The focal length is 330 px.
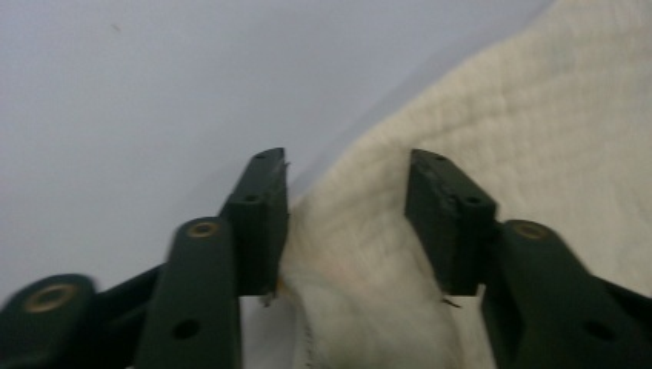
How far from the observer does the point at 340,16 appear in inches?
5.63

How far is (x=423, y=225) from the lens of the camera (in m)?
0.096

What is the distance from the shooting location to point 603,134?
0.398 feet

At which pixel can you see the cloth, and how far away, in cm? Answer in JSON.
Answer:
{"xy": [494, 116], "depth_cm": 12.1}

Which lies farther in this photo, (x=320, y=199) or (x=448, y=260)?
(x=320, y=199)

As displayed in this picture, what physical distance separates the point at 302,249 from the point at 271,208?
26 millimetres

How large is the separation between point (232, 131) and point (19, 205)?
85 millimetres

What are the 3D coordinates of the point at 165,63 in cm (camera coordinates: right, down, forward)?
(-6.9, -5.2, 14.1)

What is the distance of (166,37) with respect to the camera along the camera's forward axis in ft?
0.476

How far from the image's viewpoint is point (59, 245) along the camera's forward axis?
0.120 metres

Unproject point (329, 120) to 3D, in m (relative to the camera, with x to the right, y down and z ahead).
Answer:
(0.001, -0.025, 0.129)

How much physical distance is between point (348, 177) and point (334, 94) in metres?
0.041

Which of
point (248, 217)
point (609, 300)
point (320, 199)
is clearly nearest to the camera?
point (609, 300)

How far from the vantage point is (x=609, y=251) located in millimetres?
107

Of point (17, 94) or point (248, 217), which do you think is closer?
point (248, 217)

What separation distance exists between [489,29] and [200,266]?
0.141 meters

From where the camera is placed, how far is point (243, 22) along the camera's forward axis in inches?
5.71

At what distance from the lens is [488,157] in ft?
0.385
